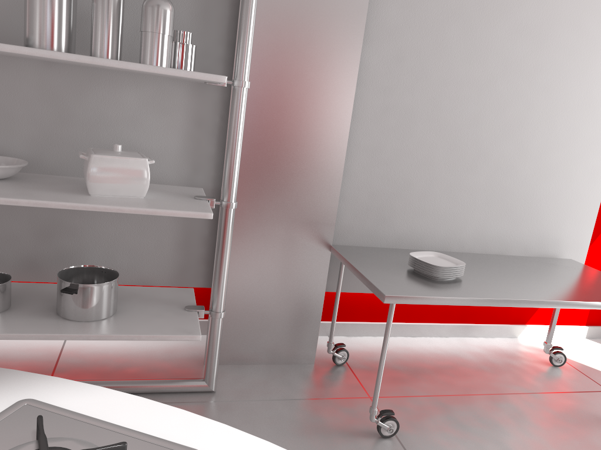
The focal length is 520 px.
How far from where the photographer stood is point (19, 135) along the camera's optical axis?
2277mm

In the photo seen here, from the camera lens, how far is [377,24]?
2552 millimetres

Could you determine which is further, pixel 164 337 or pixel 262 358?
pixel 262 358

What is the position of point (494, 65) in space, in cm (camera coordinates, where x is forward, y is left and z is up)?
(276, -103, 85)

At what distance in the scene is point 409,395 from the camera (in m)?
2.67

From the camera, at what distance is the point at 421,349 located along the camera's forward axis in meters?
3.23

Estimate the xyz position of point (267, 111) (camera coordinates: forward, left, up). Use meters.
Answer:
(2.45, 0.16, 0.54)

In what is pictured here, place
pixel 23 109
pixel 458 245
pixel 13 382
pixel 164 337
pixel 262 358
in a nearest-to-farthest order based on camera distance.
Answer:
pixel 13 382 < pixel 164 337 < pixel 23 109 < pixel 262 358 < pixel 458 245

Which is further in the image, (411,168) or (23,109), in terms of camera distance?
(411,168)

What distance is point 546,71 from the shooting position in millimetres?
2849

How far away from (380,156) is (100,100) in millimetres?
1384

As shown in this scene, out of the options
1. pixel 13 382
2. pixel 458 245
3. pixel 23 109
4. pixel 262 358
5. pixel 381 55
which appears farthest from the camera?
pixel 458 245

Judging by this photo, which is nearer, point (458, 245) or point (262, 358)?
point (262, 358)

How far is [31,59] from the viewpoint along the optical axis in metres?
2.22

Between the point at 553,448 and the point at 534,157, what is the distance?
153cm

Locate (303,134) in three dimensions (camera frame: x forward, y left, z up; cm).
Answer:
(252, -1, 44)

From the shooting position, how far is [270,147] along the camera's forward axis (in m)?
2.50

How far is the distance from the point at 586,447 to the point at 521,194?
53.1 inches

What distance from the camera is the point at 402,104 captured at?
2.69m

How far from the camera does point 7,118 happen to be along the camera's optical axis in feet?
7.38

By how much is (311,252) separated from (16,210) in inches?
55.1

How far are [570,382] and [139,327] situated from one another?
8.15ft

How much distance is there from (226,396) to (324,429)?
0.48 meters
